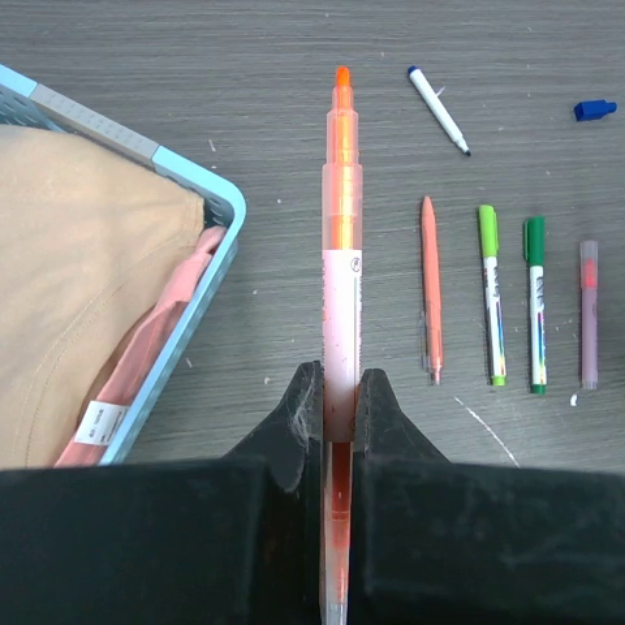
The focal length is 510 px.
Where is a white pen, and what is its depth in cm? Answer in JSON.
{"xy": [416, 74], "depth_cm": 41.3}
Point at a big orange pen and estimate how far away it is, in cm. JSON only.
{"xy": [344, 169], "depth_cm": 11.9}
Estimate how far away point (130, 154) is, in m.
0.302
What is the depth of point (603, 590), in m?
0.030
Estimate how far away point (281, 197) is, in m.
0.391
